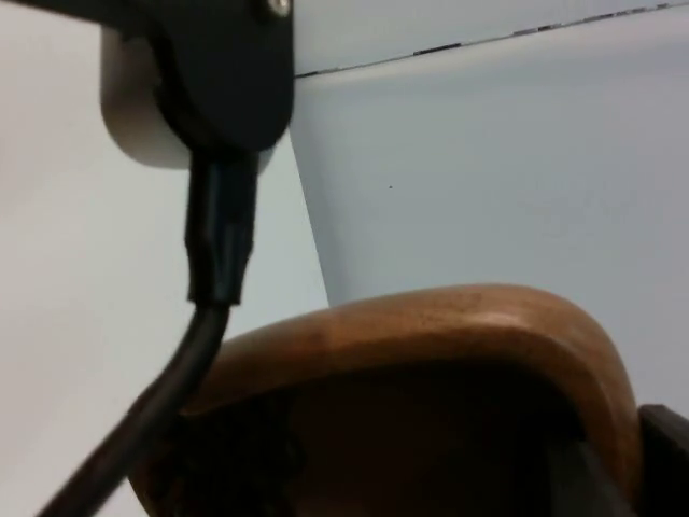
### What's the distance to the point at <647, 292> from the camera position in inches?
20.8 inches

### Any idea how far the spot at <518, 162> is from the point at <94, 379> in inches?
14.1 inches

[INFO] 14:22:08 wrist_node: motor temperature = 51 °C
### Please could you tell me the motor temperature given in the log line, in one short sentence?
The logged motor temperature is 51 °C.

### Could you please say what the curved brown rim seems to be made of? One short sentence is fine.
It looks like it is made of wood, though it could be something with a similar brown finish.

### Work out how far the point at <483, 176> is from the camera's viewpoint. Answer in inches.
21.9 inches

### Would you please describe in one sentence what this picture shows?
A close-up view shows a black fitting with a thick black cable at the left, a curved brown rim around a dark area at the bottom, and plain pale surfaces behind them.

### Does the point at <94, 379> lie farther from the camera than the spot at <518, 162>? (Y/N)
N

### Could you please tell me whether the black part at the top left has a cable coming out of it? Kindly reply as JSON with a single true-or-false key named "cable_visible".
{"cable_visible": true}

